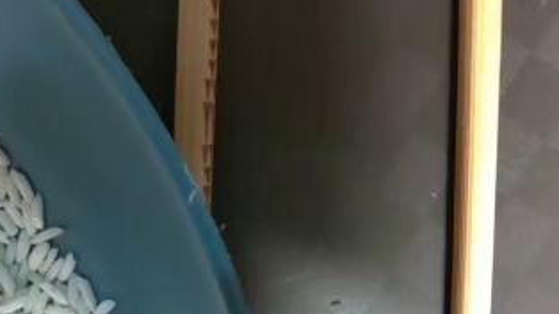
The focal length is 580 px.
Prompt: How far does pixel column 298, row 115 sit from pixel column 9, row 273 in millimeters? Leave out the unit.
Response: 60

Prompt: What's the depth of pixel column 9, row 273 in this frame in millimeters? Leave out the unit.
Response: 99

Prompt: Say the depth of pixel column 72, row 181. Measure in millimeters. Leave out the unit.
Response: 97

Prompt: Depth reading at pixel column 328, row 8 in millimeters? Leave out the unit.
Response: 110

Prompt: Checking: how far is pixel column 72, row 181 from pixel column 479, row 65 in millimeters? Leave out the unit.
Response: 77

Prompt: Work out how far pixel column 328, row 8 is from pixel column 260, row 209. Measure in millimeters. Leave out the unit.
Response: 40

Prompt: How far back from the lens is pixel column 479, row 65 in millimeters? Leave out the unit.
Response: 112

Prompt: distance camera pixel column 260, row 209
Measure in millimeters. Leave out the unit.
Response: 112

